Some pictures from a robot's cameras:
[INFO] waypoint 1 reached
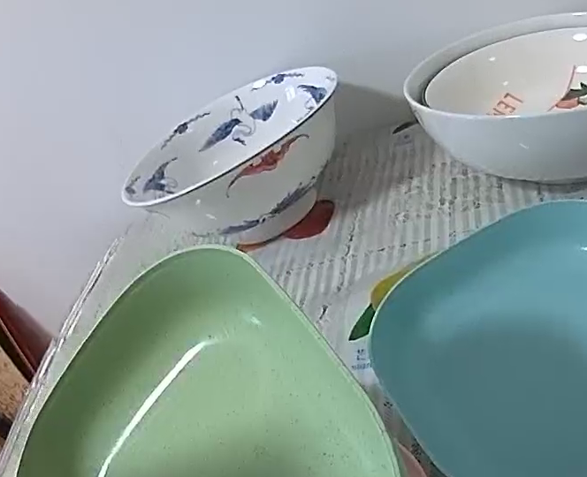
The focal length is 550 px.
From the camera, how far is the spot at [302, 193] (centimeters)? 37.8
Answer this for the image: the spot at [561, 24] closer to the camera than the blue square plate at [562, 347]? no
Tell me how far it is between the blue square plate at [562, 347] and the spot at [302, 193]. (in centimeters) 21.4
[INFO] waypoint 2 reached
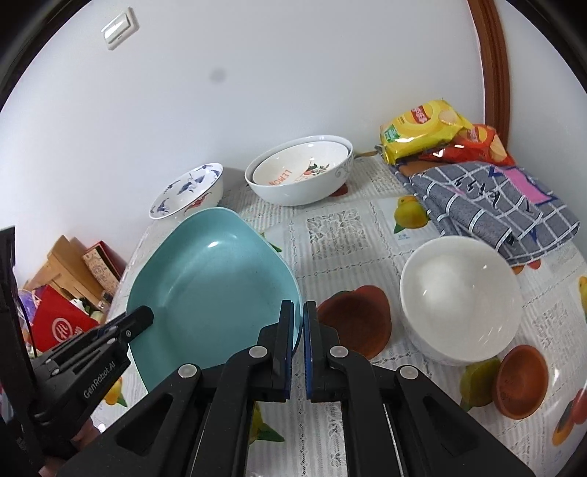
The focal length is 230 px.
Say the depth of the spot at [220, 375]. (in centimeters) 6.3
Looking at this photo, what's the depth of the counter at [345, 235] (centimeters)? 30.5
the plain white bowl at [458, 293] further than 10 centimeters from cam yes
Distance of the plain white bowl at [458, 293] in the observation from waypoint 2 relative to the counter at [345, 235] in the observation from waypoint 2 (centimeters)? 16.8
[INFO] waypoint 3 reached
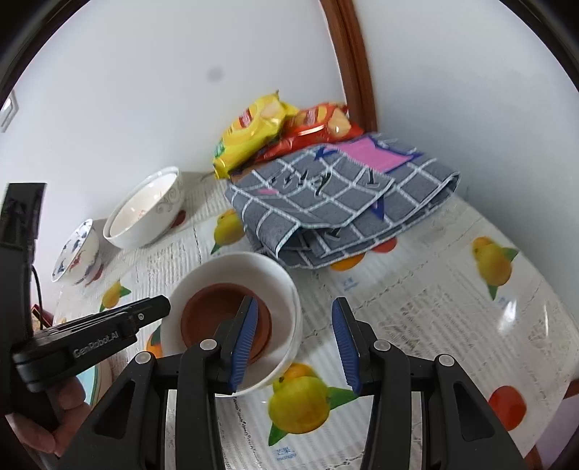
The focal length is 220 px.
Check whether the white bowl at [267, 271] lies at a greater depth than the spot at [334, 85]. no
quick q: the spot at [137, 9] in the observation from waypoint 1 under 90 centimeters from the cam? yes
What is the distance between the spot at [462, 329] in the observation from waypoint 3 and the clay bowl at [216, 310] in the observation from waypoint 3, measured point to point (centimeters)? 21.8
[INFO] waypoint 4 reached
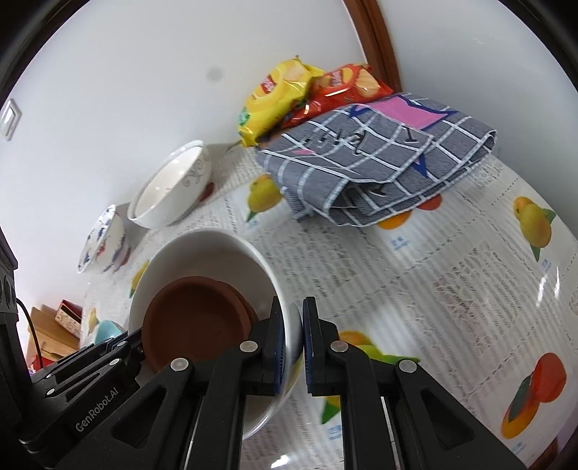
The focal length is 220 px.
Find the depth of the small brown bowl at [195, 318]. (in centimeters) 11.7
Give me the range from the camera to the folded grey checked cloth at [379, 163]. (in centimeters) 20.8
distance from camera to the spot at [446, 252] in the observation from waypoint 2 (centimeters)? 18.5
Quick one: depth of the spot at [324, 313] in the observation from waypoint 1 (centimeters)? 30.1
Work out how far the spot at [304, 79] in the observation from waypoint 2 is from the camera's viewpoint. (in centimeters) 34.9
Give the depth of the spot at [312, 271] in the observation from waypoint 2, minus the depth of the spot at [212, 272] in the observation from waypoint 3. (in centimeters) 8.5
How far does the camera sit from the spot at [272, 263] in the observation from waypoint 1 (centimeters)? 37.3
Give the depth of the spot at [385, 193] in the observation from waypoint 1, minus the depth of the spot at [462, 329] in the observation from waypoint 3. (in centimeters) 23.2
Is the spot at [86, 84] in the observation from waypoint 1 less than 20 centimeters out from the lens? no
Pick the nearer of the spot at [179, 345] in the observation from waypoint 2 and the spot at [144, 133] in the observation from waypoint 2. spot at [179, 345] in the observation from waypoint 2
